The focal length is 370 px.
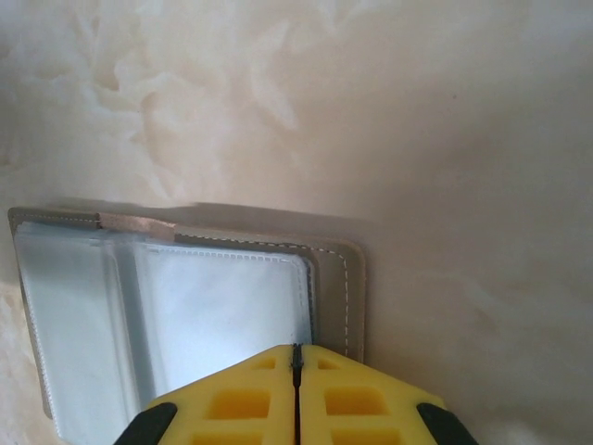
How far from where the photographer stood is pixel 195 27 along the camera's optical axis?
0.102 meters

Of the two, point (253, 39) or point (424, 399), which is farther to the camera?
point (253, 39)

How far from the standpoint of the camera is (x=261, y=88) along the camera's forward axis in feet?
0.313

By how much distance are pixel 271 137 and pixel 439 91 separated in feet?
0.139

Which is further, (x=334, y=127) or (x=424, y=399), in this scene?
(x=334, y=127)

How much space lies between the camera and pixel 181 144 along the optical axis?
4.44 inches

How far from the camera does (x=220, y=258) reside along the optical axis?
0.341ft

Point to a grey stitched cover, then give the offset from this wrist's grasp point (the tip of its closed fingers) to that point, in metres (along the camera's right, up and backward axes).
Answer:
(338, 288), offset (0.010, 0.019, 0.000)

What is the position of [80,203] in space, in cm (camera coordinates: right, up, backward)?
(-8.7, 0.9, -14.5)

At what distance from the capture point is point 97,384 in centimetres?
14.1

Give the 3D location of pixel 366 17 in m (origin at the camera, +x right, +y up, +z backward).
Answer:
(0.015, 0.046, -0.080)

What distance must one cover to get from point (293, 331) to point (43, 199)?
0.431 ft

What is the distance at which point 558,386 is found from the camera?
75mm

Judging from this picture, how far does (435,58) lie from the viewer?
0.245ft

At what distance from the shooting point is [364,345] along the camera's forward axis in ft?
0.310

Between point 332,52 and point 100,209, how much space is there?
4.15 inches

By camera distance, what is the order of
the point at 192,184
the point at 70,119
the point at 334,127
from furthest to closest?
the point at 70,119 > the point at 192,184 > the point at 334,127

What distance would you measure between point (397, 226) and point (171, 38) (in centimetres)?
8.5
